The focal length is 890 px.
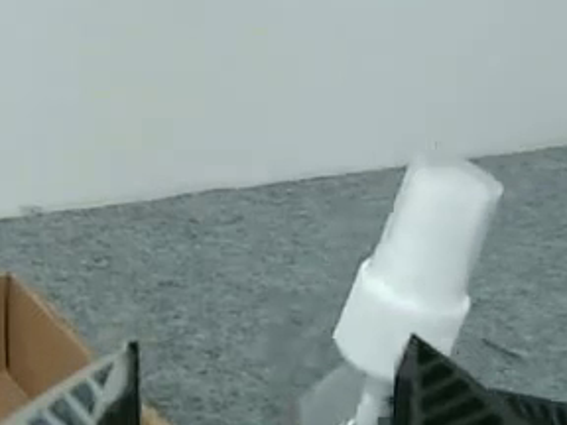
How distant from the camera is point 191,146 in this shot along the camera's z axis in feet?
1.955

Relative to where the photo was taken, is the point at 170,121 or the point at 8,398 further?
the point at 170,121

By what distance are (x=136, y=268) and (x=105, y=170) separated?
8.7 centimetres

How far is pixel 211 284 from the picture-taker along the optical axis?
50.7cm

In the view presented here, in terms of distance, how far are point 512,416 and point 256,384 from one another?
1.094 feet

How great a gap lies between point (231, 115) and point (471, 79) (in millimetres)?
220

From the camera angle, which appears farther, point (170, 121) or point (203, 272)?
point (170, 121)

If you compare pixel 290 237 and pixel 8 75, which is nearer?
pixel 8 75

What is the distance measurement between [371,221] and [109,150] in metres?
0.185

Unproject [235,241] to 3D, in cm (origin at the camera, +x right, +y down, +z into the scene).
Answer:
(-3.0, 1.8, 55.8)

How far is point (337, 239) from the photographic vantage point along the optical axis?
0.582m

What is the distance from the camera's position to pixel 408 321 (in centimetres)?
17.2

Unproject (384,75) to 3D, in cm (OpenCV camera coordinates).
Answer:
(7.5, -10.1, 66.2)

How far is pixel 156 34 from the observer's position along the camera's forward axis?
0.542 metres

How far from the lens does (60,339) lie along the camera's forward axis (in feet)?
1.182

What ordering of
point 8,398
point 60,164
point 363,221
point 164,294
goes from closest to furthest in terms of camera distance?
point 8,398 < point 164,294 < point 60,164 < point 363,221

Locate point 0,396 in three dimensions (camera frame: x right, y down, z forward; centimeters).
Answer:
(-12.5, 8.2, 38.8)

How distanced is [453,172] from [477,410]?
70 millimetres

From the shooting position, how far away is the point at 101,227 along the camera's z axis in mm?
546

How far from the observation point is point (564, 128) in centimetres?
81.0

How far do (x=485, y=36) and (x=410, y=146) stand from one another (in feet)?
0.333

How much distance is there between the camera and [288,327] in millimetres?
479

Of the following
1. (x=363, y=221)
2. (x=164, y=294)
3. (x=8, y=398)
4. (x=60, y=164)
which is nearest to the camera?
(x=8, y=398)
